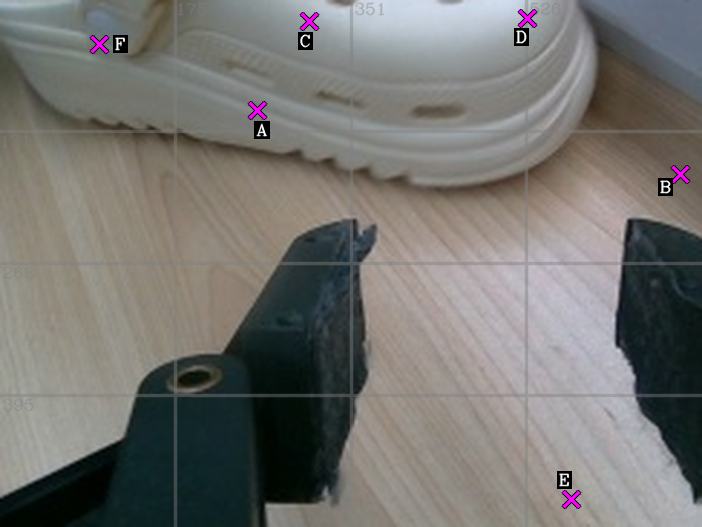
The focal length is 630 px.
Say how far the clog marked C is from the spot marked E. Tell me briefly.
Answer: Straight line: 16.5 centimeters.
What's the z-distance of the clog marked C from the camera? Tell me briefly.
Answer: About 20.2 centimeters.
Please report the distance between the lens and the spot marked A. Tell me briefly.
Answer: The camera is 24.5 centimeters from the spot marked A.
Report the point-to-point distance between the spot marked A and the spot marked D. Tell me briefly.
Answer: 10.9 centimeters
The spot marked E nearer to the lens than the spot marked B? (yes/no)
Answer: yes
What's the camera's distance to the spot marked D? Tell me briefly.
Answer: Looks like 18.4 centimeters.
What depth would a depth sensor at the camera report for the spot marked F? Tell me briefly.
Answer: I'd estimate 24.8 centimeters.
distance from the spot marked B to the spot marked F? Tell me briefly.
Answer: That's roughly 22.1 centimeters.
